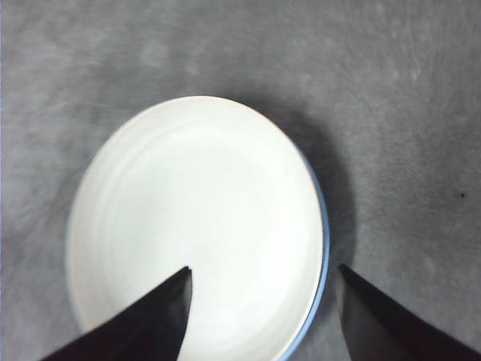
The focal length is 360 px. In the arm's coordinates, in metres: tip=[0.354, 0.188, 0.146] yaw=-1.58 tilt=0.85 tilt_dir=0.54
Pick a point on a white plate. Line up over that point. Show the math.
White plate: at (200, 231)
Going straight down, the gripper lands at: (358, 294)
Offset right in the picture ≈ -0.113 m
Offset up in the picture ≈ 0.046 m
Picture right, in the arm's axes = (cos(yaw), sin(yaw)) = (cos(-1.58), sin(-1.58)) = (-0.009, -1.000)
Picture up, in the arm's axes = (-sin(yaw), cos(yaw)) = (1.000, -0.009)
Move = offset right × picture right + offset up × picture up = -0.113 × (-0.009, -1.000) + 0.046 × (1.000, -0.009) = (0.047, 0.113) m
Goal = tip + move = (0.354, 0.188) + (0.047, 0.113) = (0.401, 0.301) m
Distance to move = √(0.047² + 0.113²) = 0.122 m
Lined up to begin with (within 0.02 m)? 0.122 ≥ 0.02, so no
